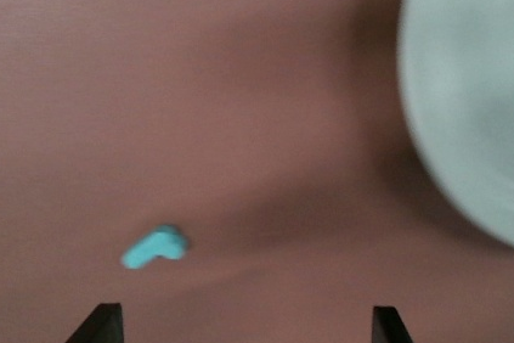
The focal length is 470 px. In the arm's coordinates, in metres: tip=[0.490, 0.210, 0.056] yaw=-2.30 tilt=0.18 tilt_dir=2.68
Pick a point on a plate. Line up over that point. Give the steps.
Plate: pixel (500, 134)
Going straight down, the gripper lands at: (251, 236)
Error right in the picture ~ 0.111 m
Error up in the picture ~ 0.050 m
Picture right, in the arm's axes = (cos(yaw), sin(yaw)) = (cos(-2.30), sin(-2.30)) = (-0.666, -0.746)
Picture up, in the arm's axes = (-sin(yaw), cos(yaw)) = (0.746, -0.666)
Move = error right * picture right + error up * picture up = 0.111 * (-0.666, -0.746) + 0.050 * (0.746, -0.666) = (-0.037, -0.116) m
Target = tip + move = (0.490, 0.210) + (-0.037, -0.116) = (0.453, 0.094) m
Distance to move = sqrt((-0.037)**2 + (-0.116)**2) = 0.122 m
Lined up to begin with (within 0.02 m)? 0.122 >= 0.02, so no
